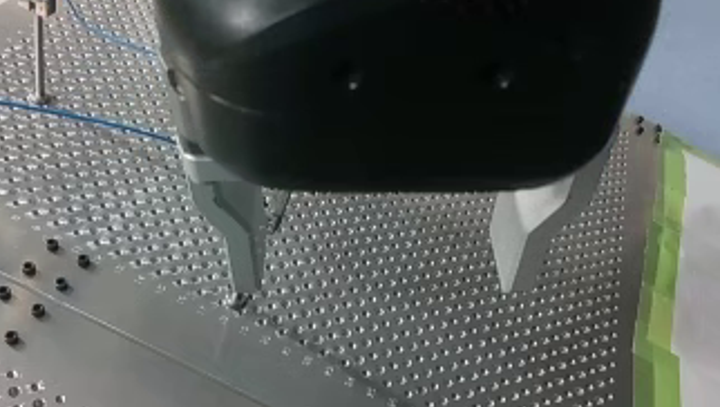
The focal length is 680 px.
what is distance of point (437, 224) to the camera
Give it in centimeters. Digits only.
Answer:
74.6
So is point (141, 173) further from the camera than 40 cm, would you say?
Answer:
Yes.
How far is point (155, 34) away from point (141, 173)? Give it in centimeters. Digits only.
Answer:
24.4
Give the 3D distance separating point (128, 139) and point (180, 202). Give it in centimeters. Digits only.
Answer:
9.7
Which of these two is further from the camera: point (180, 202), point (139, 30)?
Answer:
point (139, 30)
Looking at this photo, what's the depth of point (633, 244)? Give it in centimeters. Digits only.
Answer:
83.2
